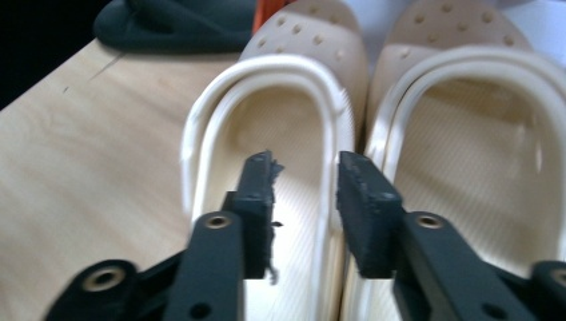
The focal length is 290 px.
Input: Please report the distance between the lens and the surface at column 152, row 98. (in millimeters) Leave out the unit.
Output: 314
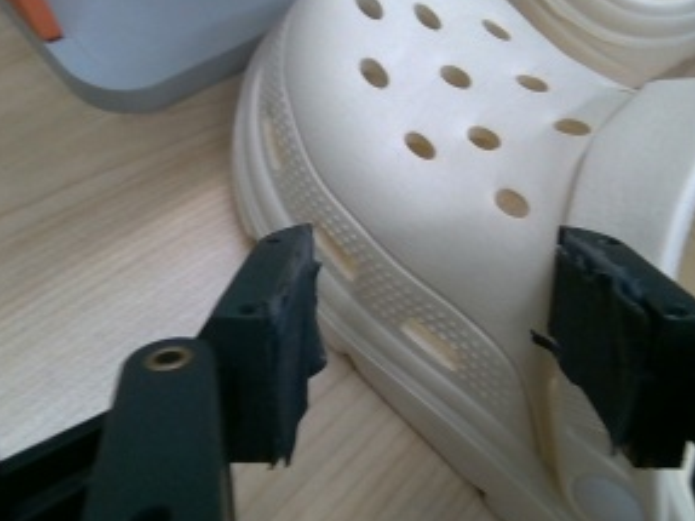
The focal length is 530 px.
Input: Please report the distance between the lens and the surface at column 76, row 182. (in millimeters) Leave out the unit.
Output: 175
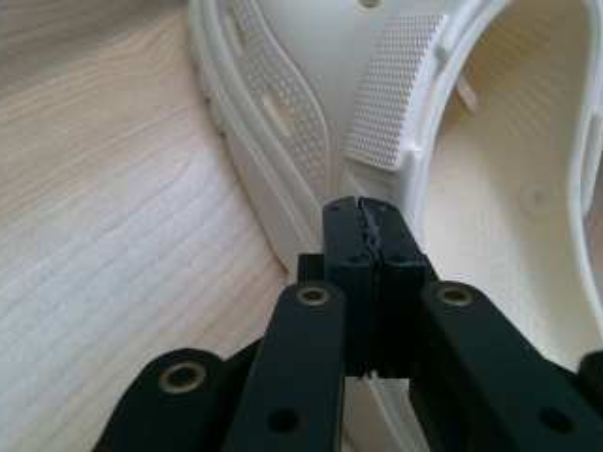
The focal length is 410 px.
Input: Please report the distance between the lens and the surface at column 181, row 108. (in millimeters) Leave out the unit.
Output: 167
